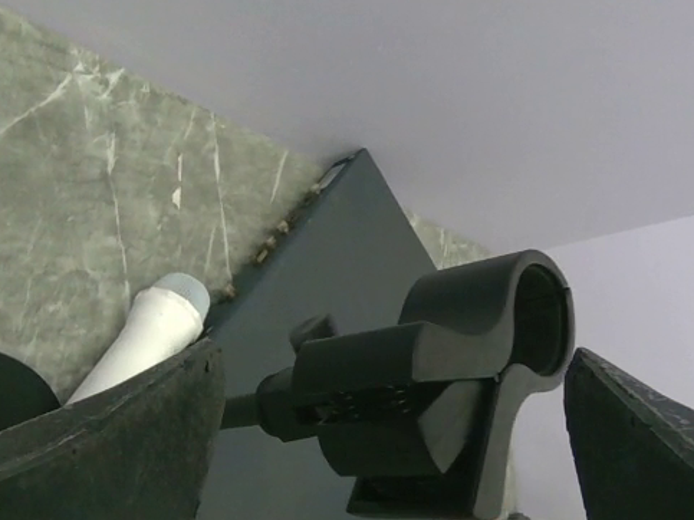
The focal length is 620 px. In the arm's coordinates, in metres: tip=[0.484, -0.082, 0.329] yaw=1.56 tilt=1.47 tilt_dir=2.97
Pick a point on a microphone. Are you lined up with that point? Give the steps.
Microphone: pixel (164, 321)
Going straight down, the gripper lands at: (394, 355)
Offset right in the picture ≈ 0.109 m (measured parallel to the ground, though from here the point appears left of the landing spot)
Offset up in the picture ≈ 0.113 m
Picture right, in the arm's axes = (cos(yaw), sin(yaw)) = (cos(1.56), sin(1.56)) = (0.011, 1.000)
Picture up, in the arm's axes = (-sin(yaw), cos(yaw)) = (-1.000, 0.011)
Move = offset right × picture right + offset up × picture up = 0.109 × (0.011, 1.000) + 0.113 × (-1.000, 0.011) = (-0.112, 0.110) m
Target = tip + move = (0.484, -0.082) + (-0.112, 0.110) = (0.372, 0.028) m
Length of the move = √((-0.112)² + 0.110²) = 0.157 m
Lined up (within 0.02 m)? 0.157 ≥ 0.02, so no
